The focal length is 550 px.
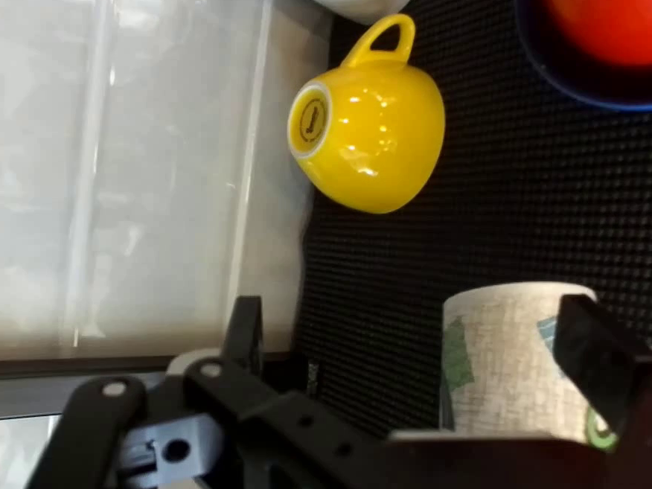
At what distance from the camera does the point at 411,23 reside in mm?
311

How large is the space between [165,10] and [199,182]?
107 mm

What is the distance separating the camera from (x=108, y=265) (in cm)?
32.6

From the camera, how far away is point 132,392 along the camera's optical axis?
0.103 metres

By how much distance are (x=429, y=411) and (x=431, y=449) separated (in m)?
0.222

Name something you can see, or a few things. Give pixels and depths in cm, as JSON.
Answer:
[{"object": "yellow cup", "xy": [380, 135], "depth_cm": 29.7}, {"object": "beige cup", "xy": [510, 359], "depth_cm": 19.7}, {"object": "dark ribbed shelf mat", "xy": [570, 195], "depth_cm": 24.5}]

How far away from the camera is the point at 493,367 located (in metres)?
0.199

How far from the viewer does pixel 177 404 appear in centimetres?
11.1

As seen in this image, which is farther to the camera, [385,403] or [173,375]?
[385,403]

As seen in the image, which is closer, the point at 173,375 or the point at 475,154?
the point at 173,375

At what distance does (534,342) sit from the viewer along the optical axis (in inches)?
7.73

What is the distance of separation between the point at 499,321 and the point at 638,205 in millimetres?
77

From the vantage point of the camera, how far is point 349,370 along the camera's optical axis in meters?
0.353

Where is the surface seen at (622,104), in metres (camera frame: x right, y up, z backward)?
(0.111, 0.053, -0.209)

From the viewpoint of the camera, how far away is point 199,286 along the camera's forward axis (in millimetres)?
361

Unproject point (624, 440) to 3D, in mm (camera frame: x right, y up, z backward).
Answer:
(45, -30, -84)

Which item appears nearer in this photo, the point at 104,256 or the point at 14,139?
the point at 14,139

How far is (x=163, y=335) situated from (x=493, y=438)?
28.9cm
